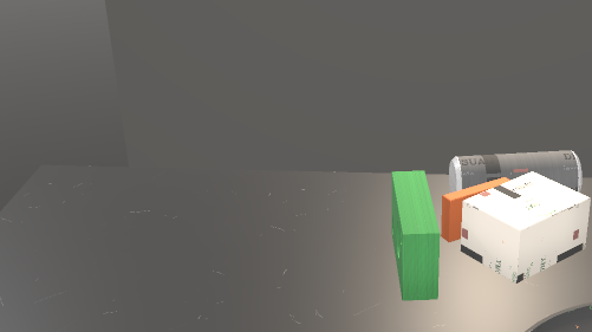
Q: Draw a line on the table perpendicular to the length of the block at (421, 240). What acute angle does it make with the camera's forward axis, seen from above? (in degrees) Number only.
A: 89
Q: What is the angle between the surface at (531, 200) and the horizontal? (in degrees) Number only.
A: 0
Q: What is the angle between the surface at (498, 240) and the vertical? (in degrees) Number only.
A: 0
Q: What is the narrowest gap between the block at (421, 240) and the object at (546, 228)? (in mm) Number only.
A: 32
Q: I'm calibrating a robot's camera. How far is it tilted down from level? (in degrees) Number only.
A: 26
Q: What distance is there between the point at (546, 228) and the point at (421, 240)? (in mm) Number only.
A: 129
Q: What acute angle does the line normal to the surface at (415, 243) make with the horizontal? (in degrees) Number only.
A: 0
